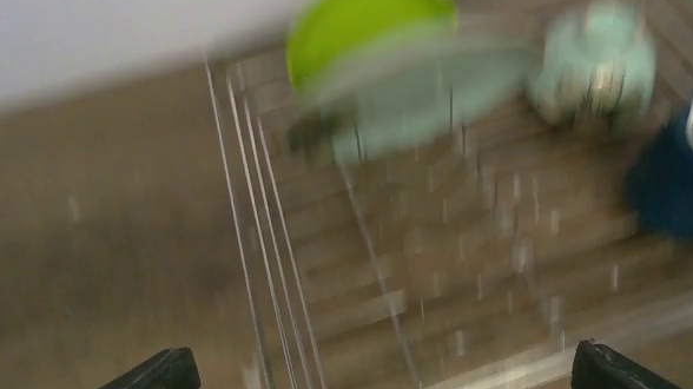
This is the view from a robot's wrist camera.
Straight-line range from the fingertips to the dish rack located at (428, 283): 29 cm.
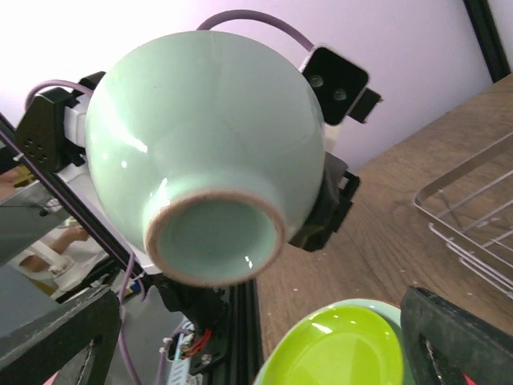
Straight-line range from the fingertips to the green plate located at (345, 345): 26 cm.
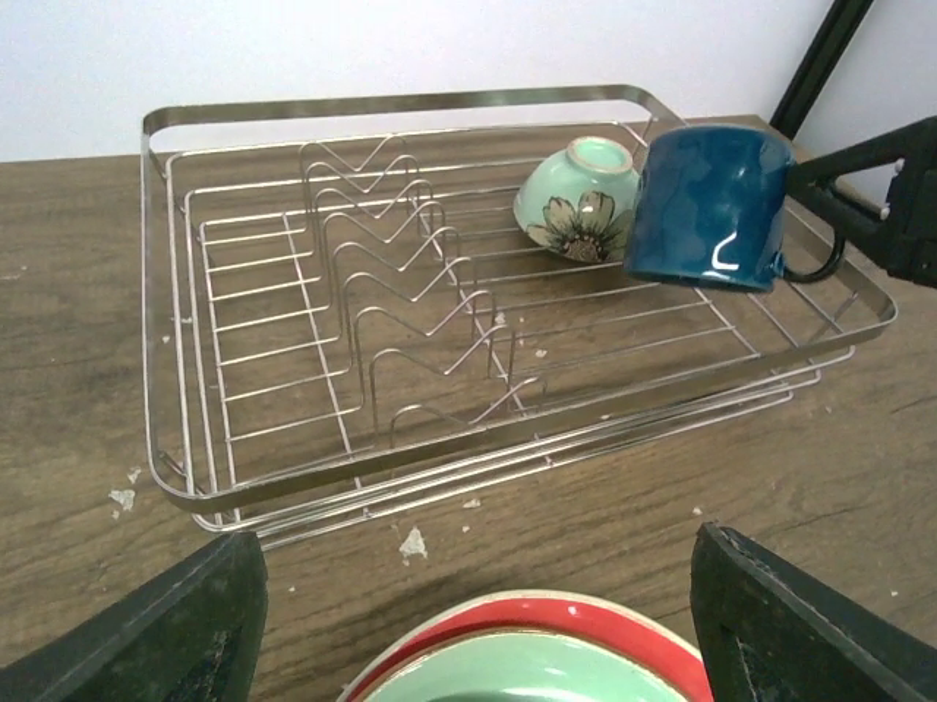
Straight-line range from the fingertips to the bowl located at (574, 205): 40 cm.
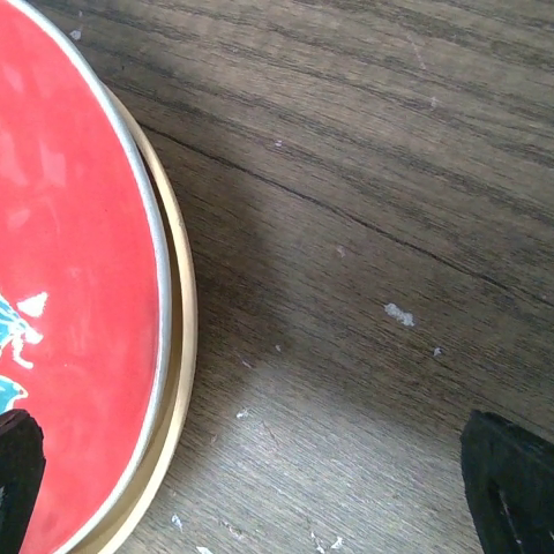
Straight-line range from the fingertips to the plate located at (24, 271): 11 cm.
